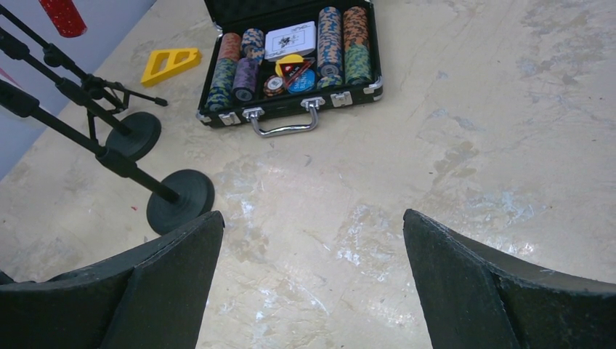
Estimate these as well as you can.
Input: Does point <93, 65> fall at a range of less than 1100 mm from the camera? (yes/no)
Output: yes
Input: How far from the camera would you say point <227, 102> is in mm? Number only.
Output: 512
Input: I want the depth gap: how far behind point <143, 274> is point <269, 247> in mm? Number only.
Output: 329
Input: depth from camera for point <512, 139>
Use mm. Number only.
Output: 386
